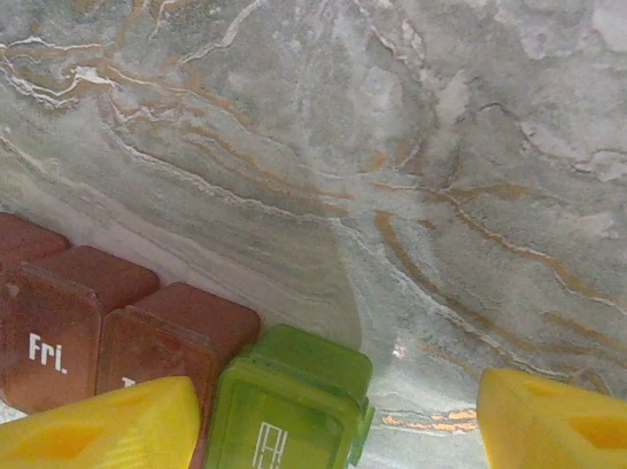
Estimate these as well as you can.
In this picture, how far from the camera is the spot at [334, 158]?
The spot at [334, 158] appears at a camera distance of 9.5 centimeters.
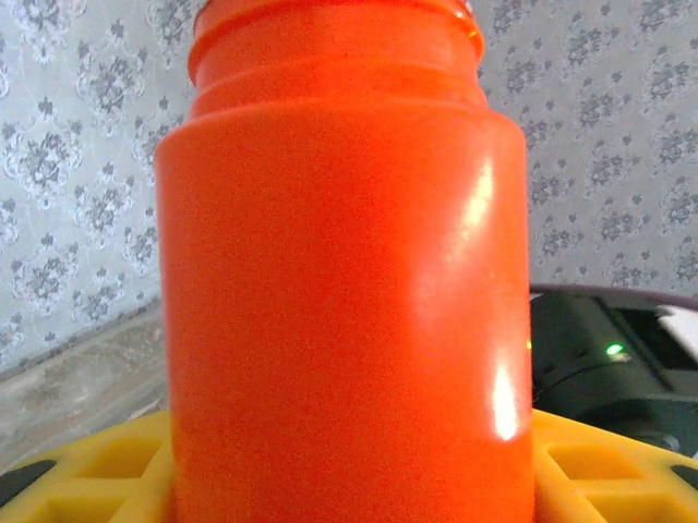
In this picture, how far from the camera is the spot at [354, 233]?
The spot at [354, 233] appears at a camera distance of 4.7 centimeters.
